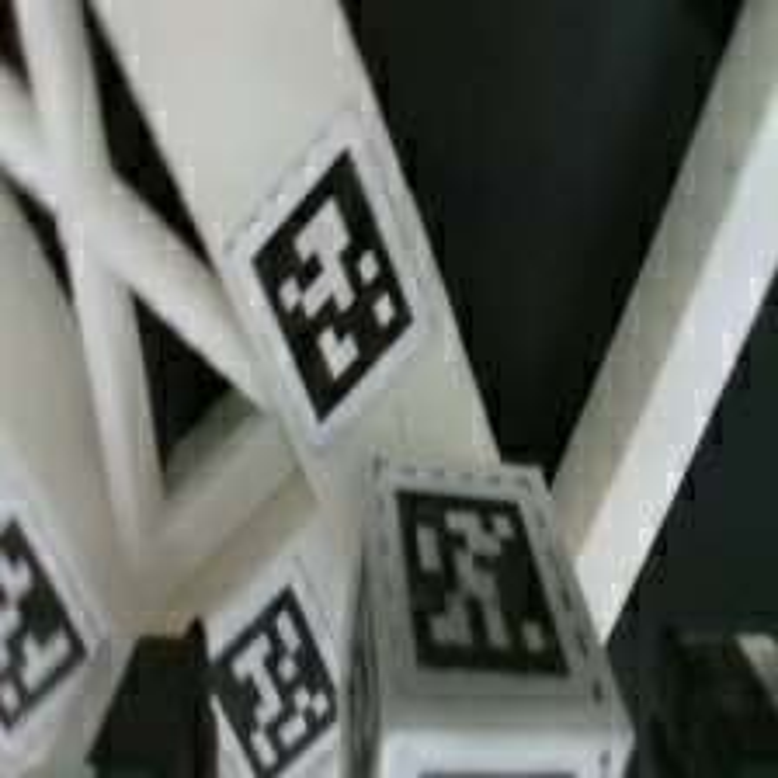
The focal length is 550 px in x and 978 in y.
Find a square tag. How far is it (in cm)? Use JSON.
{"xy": [324, 265], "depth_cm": 9.2}
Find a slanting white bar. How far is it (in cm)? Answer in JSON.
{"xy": [710, 262], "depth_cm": 16.3}
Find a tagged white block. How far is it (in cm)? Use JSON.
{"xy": [477, 651], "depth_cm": 7.1}
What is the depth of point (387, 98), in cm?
17.7
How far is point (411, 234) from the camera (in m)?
0.092
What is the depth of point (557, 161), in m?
0.187
